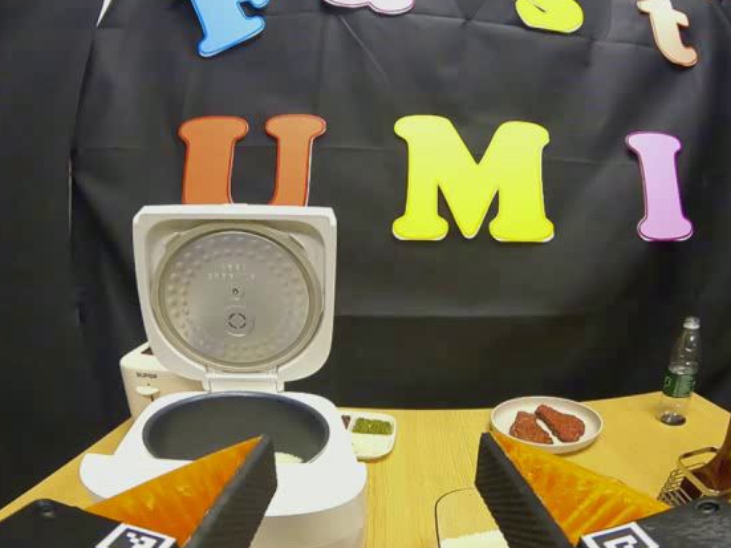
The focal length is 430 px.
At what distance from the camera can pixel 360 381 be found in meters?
0.82

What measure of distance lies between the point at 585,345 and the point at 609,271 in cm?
19.0

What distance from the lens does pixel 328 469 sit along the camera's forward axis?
282 mm

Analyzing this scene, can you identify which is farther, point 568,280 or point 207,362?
point 568,280

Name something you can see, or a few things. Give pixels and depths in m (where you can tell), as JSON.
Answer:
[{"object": "white rice cooker", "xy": [308, 499], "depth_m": 0.244}, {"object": "small divided dish", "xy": [369, 433], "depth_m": 0.622}, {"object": "wire chopstick holder", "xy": [702, 480]}, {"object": "wooden spoon", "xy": [730, 437]}]

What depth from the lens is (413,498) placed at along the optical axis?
1.499ft

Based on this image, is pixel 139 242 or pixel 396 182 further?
pixel 396 182

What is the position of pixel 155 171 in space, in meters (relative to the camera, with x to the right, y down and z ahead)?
(-0.440, -0.237, 0.784)

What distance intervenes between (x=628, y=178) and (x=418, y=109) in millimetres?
487

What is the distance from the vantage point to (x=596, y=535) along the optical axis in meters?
0.07

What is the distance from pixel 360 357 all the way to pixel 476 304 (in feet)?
0.86

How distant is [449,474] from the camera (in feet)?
1.67

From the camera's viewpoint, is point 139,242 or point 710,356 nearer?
point 139,242

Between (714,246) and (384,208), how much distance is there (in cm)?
76.7

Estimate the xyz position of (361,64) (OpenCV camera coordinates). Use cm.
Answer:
(-1.5, -50.4, 80.0)

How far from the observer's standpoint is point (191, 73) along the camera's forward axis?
784 mm

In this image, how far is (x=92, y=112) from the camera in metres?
0.73

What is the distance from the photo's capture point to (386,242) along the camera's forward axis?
81.9 cm
